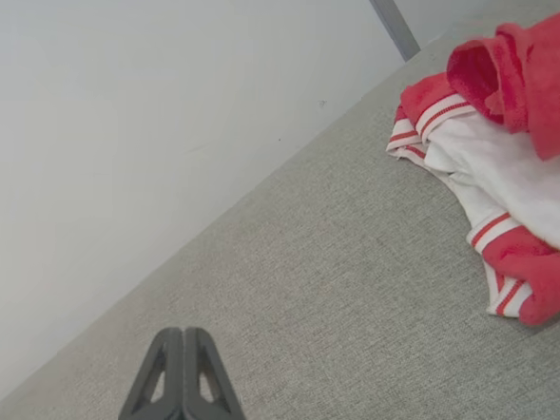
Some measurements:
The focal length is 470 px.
> Could you figure out which of the point at (352, 303) and the point at (121, 38) is farther away?
the point at (121, 38)
> the camera and the point at (70, 417) less than 10 inches apart?
no
> Is the point at (550, 294) located more distant from the camera compared to the point at (27, 200)?
no
> What depth does the camera see the point at (137, 119) at?
21.8 inches
> So how far away from us is the point at (492, 292) in this picture?
8.6 inches
